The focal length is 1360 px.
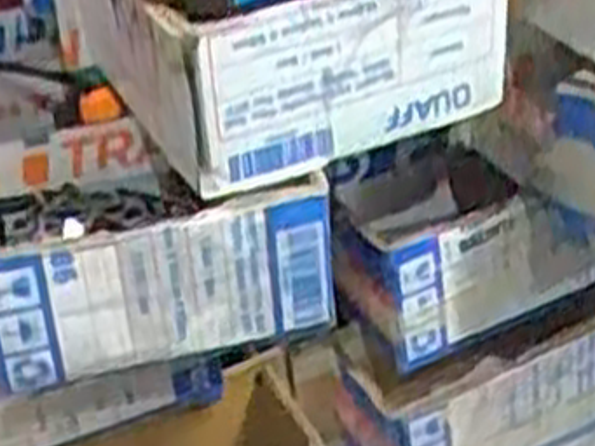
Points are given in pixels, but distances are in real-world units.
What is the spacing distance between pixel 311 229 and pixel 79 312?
10.4 centimetres

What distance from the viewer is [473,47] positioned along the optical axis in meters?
0.592

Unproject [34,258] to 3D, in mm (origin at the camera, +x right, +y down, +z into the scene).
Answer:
(-106, 14, 545)

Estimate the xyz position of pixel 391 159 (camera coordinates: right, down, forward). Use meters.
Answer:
(0.051, -0.034, 0.739)

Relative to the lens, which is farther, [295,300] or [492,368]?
[492,368]

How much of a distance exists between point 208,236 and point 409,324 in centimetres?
16.3

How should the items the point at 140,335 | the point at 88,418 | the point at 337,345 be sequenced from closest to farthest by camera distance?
the point at 140,335 → the point at 88,418 → the point at 337,345

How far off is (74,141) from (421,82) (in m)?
0.165

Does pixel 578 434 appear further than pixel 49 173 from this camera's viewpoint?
Yes

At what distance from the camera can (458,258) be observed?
0.675m

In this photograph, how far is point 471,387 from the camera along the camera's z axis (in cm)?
69.3

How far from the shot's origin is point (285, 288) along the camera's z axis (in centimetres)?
58.9

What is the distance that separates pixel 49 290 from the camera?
555 mm

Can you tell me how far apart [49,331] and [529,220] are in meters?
0.252

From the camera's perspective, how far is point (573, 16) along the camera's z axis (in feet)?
2.209

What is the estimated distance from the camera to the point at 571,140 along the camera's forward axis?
0.618 m

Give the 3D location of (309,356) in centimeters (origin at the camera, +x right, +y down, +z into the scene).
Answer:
(0.7, 7.3, 73.9)

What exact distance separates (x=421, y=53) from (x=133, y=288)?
0.158 m

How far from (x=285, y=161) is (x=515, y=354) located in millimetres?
205

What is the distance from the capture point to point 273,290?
589mm

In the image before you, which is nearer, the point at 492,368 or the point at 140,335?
the point at 140,335

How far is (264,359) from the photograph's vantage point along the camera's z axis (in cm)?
72.1

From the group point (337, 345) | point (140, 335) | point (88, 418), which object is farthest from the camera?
point (337, 345)
